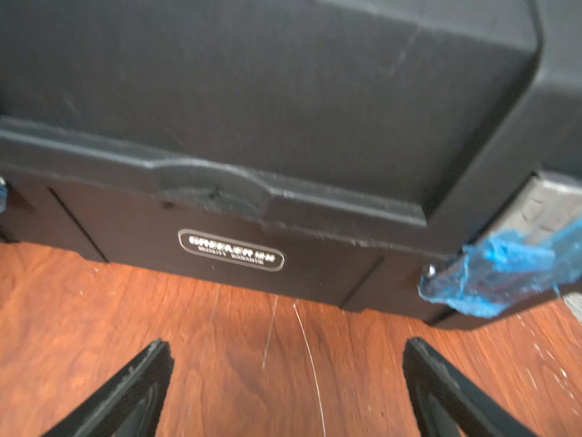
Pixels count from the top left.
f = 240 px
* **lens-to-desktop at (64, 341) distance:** 140 mm
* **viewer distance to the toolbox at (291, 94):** 76 mm
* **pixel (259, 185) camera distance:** 96 mm
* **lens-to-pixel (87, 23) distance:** 70 mm
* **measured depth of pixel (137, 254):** 156 mm
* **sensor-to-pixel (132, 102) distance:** 84 mm
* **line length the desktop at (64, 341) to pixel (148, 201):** 100 mm
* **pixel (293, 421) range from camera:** 135 mm
